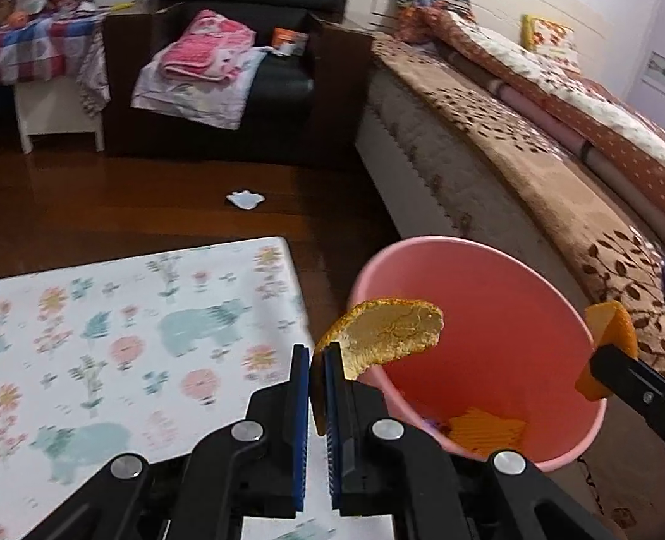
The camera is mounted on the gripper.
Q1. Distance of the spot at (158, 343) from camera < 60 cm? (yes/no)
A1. yes

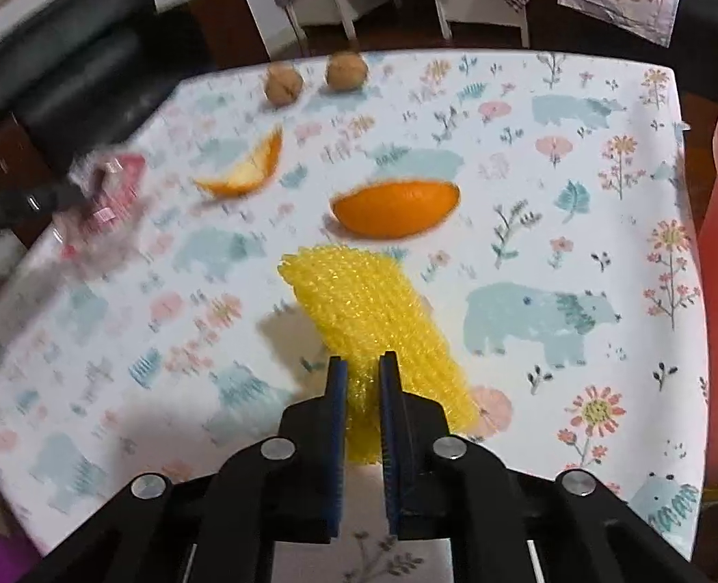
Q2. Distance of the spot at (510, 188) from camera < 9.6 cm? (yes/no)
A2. no

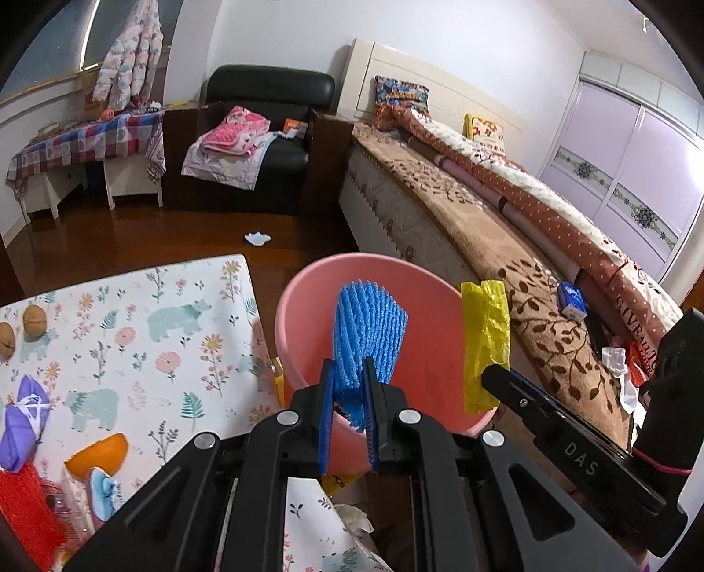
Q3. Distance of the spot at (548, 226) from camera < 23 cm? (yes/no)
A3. no

